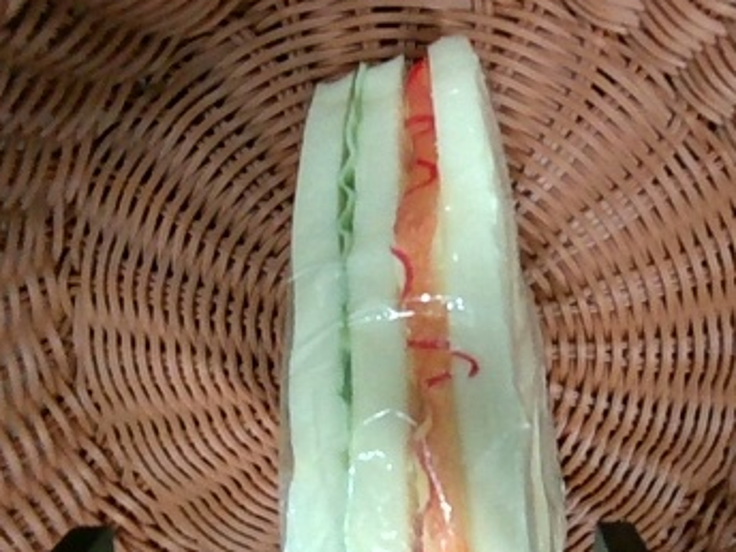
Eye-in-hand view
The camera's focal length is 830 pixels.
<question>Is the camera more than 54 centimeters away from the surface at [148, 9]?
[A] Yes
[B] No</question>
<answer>B</answer>
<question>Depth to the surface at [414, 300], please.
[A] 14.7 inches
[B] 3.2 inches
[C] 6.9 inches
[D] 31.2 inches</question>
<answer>C</answer>
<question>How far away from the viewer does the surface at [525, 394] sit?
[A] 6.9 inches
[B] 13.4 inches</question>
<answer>A</answer>
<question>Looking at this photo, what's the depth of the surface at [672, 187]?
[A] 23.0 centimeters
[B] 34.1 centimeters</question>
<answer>A</answer>
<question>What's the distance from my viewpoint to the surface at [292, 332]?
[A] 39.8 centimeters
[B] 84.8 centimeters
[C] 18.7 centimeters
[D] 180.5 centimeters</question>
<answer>C</answer>
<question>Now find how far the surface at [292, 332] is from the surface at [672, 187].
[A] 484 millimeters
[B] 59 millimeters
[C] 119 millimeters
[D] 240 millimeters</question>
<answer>C</answer>
